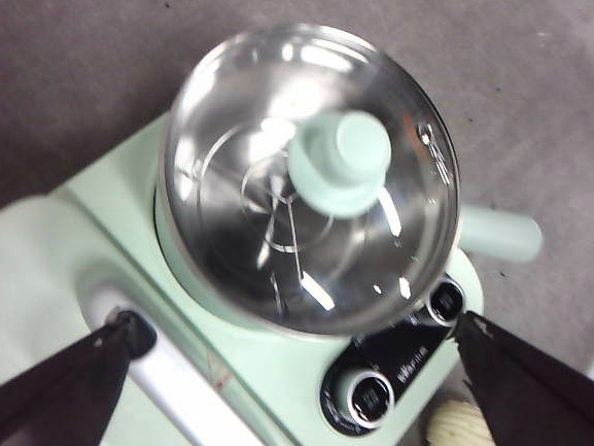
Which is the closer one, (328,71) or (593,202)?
(328,71)

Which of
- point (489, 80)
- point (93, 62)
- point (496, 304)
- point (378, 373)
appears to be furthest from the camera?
point (489, 80)

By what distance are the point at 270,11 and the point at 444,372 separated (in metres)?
0.32

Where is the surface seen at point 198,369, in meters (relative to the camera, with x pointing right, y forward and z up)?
(-0.045, 0.214, -0.066)

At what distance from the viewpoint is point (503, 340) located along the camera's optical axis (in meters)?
0.10

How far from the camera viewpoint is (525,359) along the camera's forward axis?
0.304ft

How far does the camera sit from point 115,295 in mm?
211

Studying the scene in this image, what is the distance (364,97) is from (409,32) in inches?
9.29

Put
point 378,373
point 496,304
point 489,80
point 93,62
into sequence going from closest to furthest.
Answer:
point 378,373 < point 93,62 < point 496,304 < point 489,80

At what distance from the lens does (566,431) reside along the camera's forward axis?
80 millimetres

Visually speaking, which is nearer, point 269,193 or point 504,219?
point 269,193

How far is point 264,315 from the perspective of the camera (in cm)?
21.0

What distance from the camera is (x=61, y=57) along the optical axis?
0.34 m

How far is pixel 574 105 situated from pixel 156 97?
0.43 m

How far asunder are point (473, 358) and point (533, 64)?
48.1cm

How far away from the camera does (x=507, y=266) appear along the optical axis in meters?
0.43

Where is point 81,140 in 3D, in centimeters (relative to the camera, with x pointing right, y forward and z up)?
(-15.4, 33.5, 5.9)

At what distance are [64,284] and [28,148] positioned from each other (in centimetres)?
13.7

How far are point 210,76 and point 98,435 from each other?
0.17m

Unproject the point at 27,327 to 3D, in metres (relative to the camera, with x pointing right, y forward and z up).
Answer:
(-0.131, 0.229, -0.051)

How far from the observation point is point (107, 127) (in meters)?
0.34

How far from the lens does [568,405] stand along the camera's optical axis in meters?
0.08

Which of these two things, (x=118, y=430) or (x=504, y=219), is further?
(x=504, y=219)
